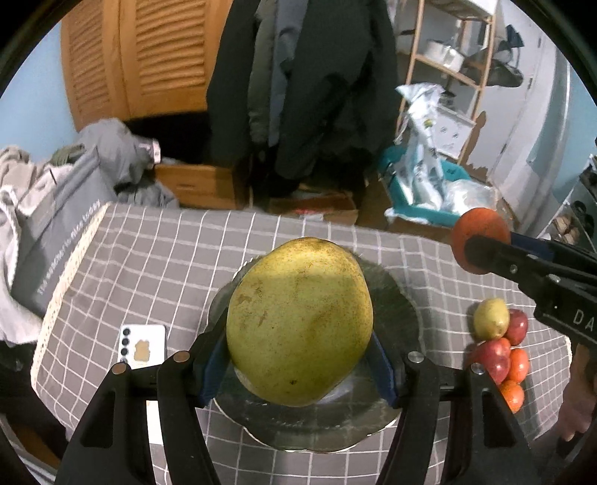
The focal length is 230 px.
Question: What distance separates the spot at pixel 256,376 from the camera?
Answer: 80mm

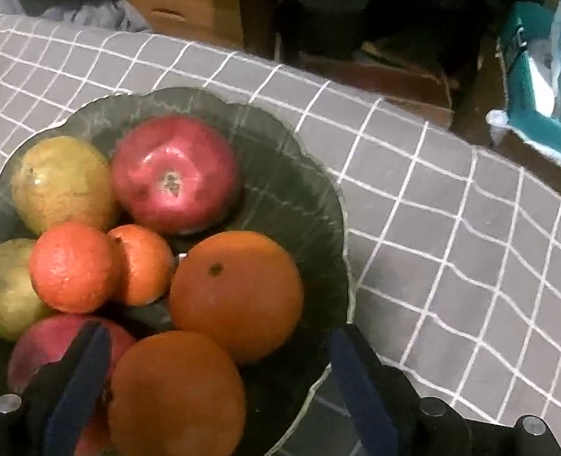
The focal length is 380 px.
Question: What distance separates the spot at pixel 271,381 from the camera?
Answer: 171mm

